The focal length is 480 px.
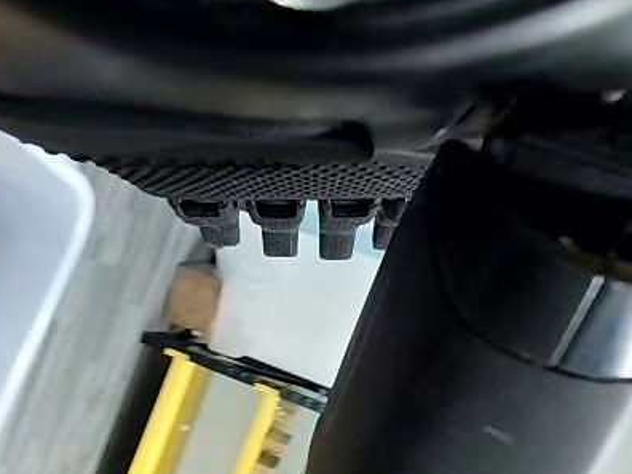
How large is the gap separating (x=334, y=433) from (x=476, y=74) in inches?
2.50

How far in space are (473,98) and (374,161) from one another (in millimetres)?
27

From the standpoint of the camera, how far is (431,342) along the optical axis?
0.222 feet

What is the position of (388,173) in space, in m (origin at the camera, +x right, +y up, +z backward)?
(0.013, 0.011, -0.089)

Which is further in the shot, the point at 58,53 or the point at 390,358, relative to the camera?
the point at 390,358

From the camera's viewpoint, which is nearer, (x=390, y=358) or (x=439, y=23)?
(x=439, y=23)

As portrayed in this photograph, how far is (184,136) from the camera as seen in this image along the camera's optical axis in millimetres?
64

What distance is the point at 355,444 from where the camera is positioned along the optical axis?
0.262 feet

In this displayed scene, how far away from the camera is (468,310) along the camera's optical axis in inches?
2.53

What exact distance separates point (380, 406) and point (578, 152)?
4.5 cm

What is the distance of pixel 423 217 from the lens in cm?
6.9

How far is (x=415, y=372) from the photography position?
2.74 inches

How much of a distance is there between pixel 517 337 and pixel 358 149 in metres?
0.032

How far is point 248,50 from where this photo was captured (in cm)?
5.3

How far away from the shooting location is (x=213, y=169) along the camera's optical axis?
90mm

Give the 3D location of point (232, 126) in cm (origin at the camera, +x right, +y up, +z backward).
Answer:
(-1.0, 1.3, -6.1)

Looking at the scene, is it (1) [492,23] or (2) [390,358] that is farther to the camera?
(2) [390,358]

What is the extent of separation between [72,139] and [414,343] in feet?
0.178

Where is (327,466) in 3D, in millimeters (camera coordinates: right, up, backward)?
(2, -43, -87)

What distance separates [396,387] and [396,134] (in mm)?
37

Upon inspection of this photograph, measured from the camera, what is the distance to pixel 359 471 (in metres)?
0.080
